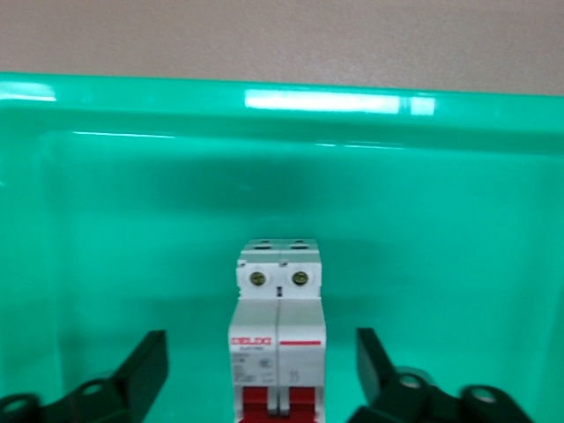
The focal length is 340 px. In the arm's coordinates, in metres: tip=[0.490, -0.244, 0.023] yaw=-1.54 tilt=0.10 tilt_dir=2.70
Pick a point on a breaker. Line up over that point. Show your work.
Breaker: pixel (278, 344)
Going straight down, the gripper lands at: (261, 337)
Error right in the picture ≈ 0.011 m
Error up in the picture ≈ 0.020 m, ignoring height (the point only appears below the landing spot because of the viewpoint)
Picture right, in the arm's axes = (cos(yaw), sin(yaw)) = (cos(-1.54), sin(-1.54)) = (0.031, -1.000)
Picture up, in the arm's axes = (-sin(yaw), cos(yaw)) = (1.000, 0.031)
Move = error right * picture right + error up * picture up = 0.011 * (0.031, -1.000) + 0.020 * (1.000, 0.031) = (0.020, -0.010) m
Goal = tip + move = (0.490, -0.244) + (0.020, -0.010) = (0.510, -0.254) m
Length of the move = sqrt(0.020^2 + (-0.010)^2) = 0.022 m
Lined up before moving (within 0.02 m)? 0.022 >= 0.02, so no
